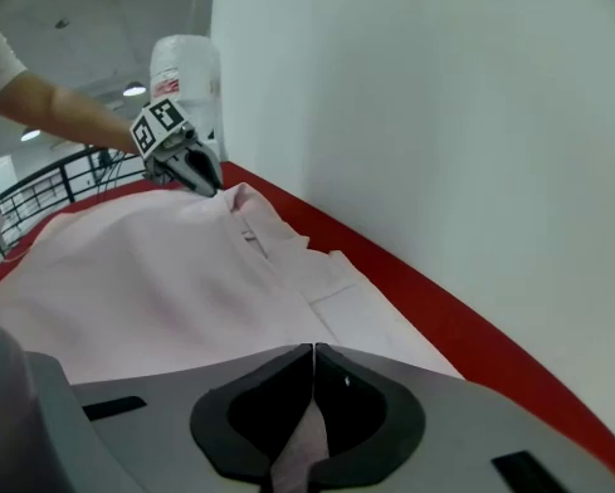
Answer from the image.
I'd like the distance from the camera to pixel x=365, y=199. 22.5 cm
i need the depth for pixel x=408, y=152 16.2 cm
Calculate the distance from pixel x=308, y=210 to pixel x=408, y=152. 17.7 cm
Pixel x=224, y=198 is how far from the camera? 28.2 cm
